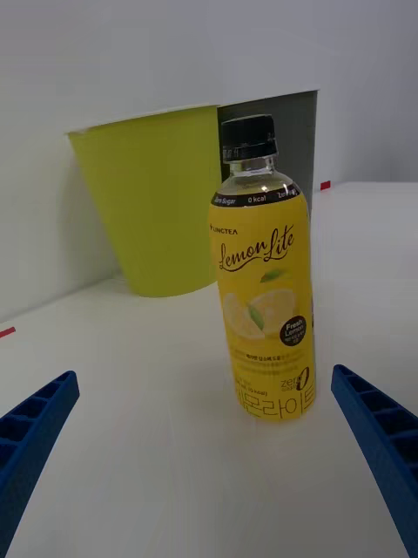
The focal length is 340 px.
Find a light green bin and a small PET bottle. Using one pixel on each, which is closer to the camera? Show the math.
Light green bin: at (152, 196), depth ≈ 41.1 cm
Small PET bottle: at (264, 292), depth ≈ 20.6 cm
Comparison: 20.6 < 41.1
Answer: small PET bottle
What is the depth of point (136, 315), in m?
0.445
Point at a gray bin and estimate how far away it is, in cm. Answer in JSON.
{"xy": [292, 132], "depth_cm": 50.4}
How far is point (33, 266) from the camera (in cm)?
50.0
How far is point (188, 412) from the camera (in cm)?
27.7
